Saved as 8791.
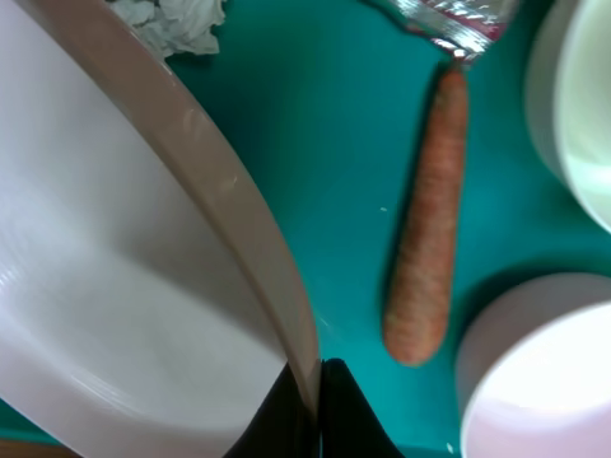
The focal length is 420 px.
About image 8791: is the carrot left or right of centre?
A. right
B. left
A.
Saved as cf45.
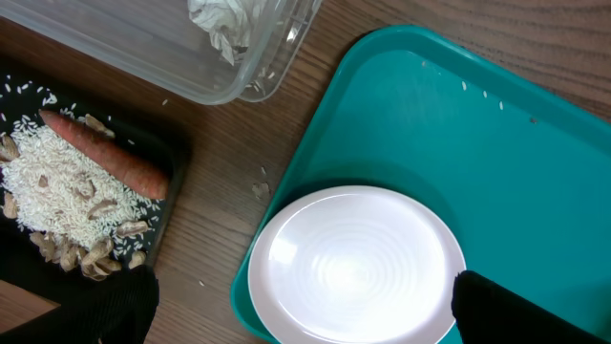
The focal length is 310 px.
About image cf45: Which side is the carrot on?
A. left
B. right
A.
